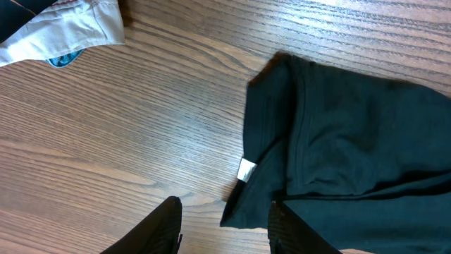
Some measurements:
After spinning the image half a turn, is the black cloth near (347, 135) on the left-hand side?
yes
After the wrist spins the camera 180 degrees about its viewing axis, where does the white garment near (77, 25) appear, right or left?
right
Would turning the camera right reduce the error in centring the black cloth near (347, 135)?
yes
